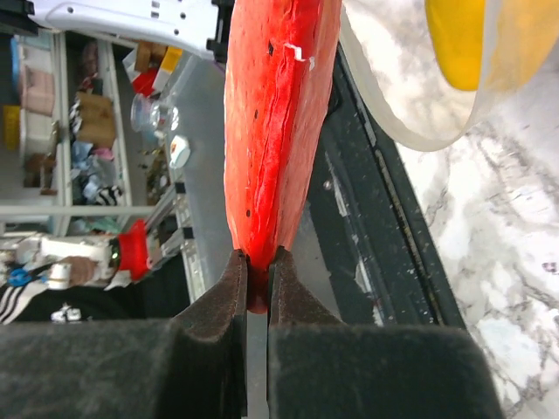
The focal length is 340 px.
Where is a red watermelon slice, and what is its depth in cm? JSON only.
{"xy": [282, 39], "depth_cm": 9.5}
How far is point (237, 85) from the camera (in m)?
0.121
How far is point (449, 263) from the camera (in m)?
0.334
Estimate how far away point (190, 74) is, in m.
0.804
